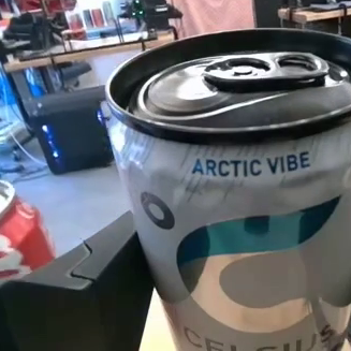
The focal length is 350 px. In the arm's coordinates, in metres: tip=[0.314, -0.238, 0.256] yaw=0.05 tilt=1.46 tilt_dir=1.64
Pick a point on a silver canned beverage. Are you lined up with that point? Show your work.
Silver canned beverage: pixel (246, 180)
Going straight down, the gripper lands at: (261, 217)
Offset right in the picture ≈ -0.002 m
Offset up in the picture ≈ -0.037 m, ignoring height (the point only appears above the landing spot because of the viewpoint)
Picture right, in the arm's axes = (cos(yaw), sin(yaw)) = (cos(0.05), sin(0.05)) = (0.999, 0.050)
Picture up, in the arm's axes = (-sin(yaw), cos(yaw)) = (-0.050, 0.999)
Move = offset right × picture right + offset up × picture up = -0.002 × (0.999, 0.050) + (-0.037) × (-0.050, 0.999) = (0.000, -0.037) m
Target = tip + move = (0.314, -0.238) + (0.000, -0.037) = (0.314, -0.275) m
Length of the move = √(0.000² + (-0.037)²) = 0.037 m
Lined up (within 0.02 m)? 0.037 ≥ 0.02, so no
